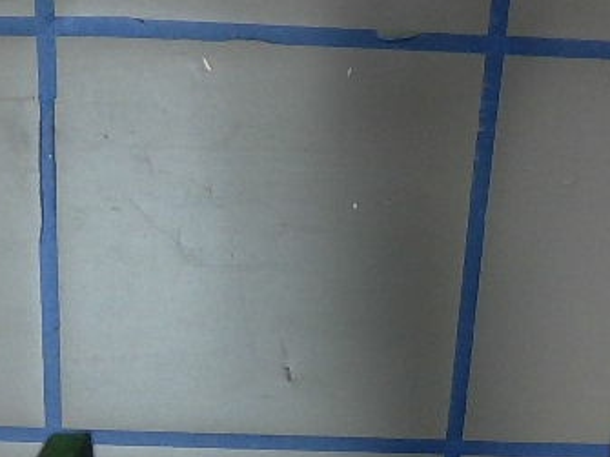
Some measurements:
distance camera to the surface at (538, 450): 51.7 centimeters
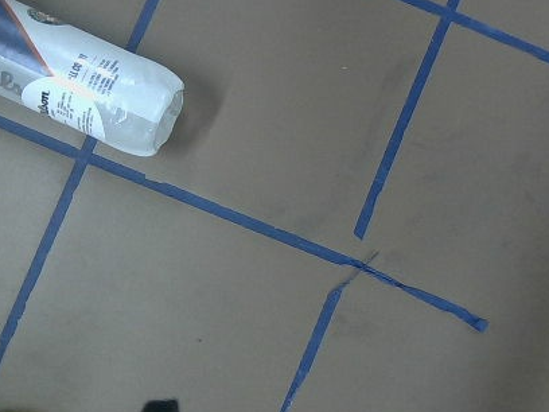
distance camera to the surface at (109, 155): 55.1 centimeters
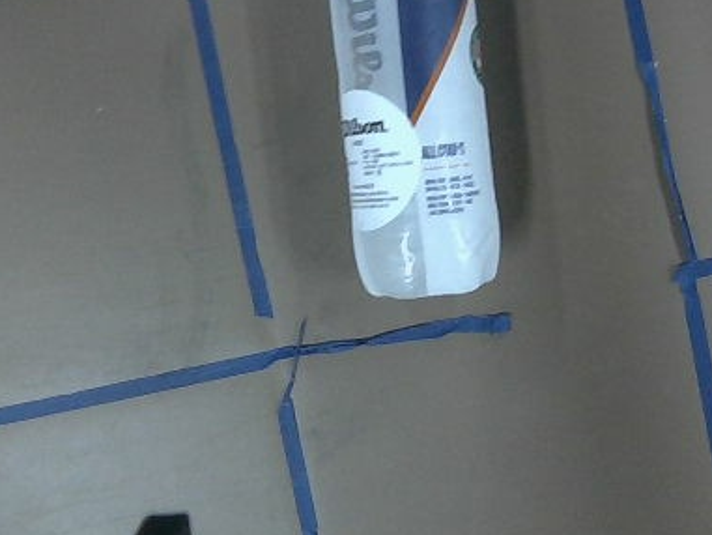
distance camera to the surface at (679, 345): 49.4 centimeters
